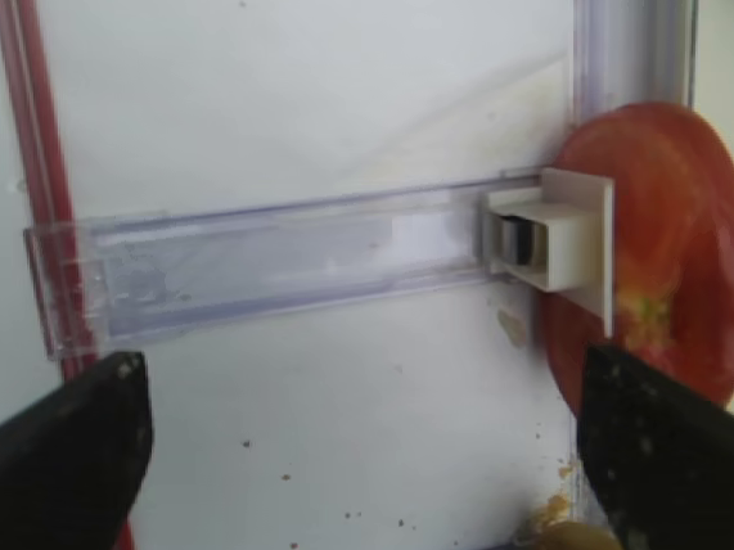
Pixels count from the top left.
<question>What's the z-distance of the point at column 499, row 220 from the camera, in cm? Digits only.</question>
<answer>19</answer>
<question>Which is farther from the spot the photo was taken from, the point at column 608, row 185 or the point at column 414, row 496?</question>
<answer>point at column 414, row 496</answer>
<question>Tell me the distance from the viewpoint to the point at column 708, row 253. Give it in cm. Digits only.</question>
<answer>15</answer>
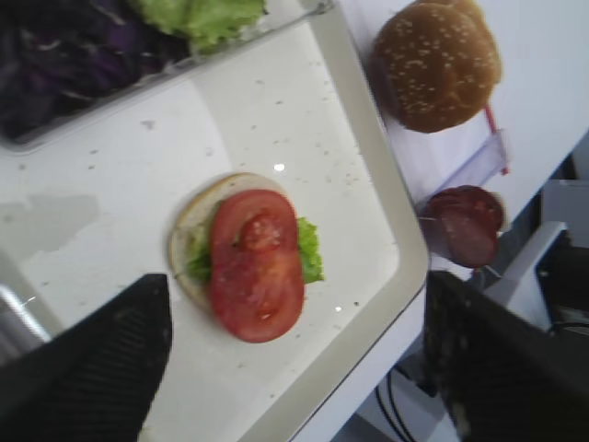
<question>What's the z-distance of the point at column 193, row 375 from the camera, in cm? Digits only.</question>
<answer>27</answer>
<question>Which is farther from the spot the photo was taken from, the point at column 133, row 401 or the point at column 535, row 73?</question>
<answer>point at column 535, row 73</answer>
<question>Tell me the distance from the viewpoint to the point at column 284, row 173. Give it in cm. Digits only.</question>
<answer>31</answer>
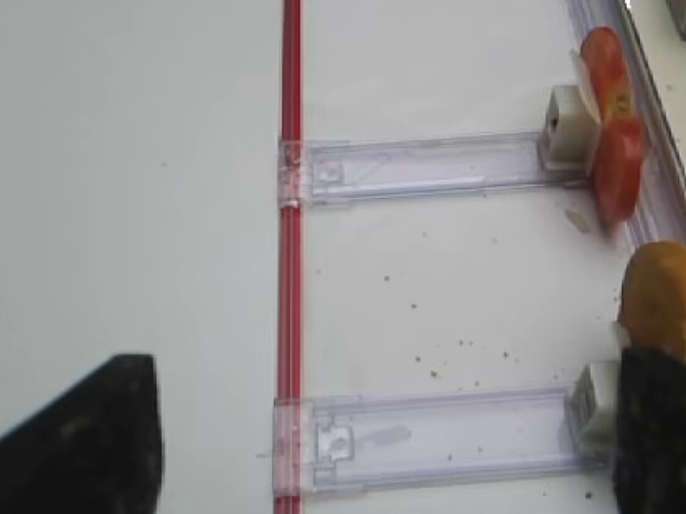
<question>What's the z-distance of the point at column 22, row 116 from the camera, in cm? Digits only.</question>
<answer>44</answer>
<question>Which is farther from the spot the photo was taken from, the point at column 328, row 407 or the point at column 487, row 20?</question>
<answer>point at column 487, row 20</answer>
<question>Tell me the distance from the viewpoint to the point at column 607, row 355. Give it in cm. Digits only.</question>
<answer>35</answer>
